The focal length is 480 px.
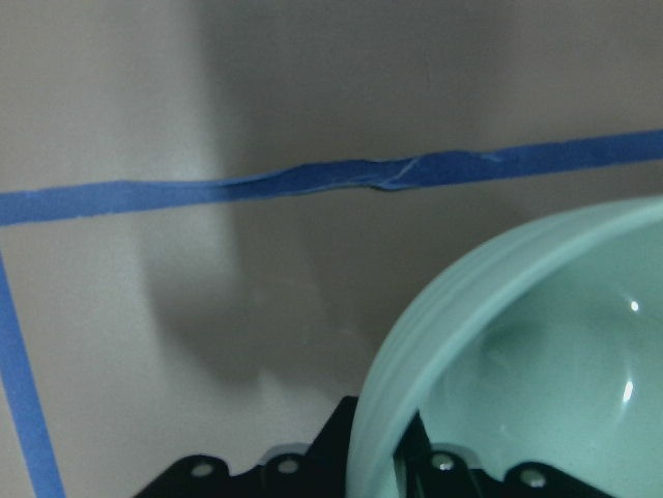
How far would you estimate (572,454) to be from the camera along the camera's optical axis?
0.174m

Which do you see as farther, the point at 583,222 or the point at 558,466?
the point at 558,466

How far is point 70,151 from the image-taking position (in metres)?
0.143

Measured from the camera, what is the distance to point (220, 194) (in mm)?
150

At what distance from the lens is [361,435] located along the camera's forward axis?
127 millimetres

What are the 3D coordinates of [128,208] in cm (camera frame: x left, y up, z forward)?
(6.4, 1.3, 14.9)

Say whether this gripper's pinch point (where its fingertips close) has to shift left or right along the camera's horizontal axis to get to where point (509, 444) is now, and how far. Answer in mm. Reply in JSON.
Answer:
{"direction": "right", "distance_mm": 51}

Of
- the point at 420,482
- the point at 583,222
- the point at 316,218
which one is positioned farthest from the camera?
the point at 316,218

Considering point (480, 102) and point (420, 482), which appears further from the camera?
point (480, 102)

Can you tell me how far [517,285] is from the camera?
121 mm

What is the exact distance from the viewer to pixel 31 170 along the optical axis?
0.470ft

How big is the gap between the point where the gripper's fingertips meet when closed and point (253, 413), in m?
0.042

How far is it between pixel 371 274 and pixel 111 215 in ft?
0.277

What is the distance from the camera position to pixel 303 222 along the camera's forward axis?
0.155 metres

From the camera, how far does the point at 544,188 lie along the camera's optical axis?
0.159 m

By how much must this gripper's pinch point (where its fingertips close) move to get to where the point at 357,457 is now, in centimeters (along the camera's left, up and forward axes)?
(0.7, 0.8, -4.6)

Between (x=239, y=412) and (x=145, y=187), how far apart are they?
0.082 metres

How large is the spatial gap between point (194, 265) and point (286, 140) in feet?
0.162

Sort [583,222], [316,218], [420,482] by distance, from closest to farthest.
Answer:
[420,482] < [583,222] < [316,218]

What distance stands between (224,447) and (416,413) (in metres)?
0.079

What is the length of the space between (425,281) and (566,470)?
0.088 m

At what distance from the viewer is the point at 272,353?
16.4 centimetres

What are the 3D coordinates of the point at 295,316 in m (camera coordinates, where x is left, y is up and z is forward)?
(0.013, -0.022, 0.161)

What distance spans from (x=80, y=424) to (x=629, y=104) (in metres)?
0.212

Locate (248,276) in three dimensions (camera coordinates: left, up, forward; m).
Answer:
(0.028, -0.008, 0.157)

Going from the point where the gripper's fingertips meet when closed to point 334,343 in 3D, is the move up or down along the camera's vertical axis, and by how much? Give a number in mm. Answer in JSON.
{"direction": "up", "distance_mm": 26}

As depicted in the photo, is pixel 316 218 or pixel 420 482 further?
pixel 316 218
